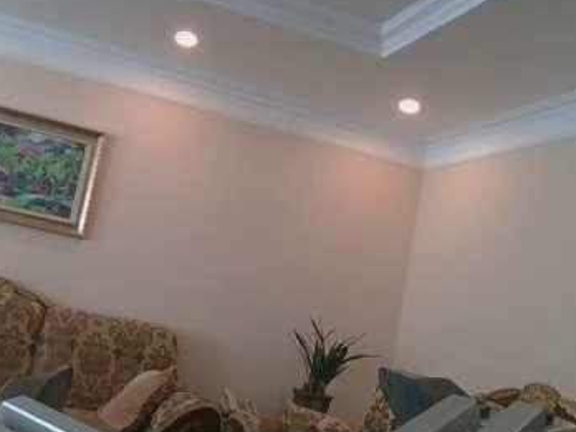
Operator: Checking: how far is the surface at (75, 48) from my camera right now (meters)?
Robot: 3.8 m
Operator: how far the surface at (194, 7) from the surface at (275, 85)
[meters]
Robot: 1.0 m
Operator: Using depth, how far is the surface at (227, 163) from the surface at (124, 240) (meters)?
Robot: 0.8 m
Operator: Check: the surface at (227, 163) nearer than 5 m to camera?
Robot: Yes
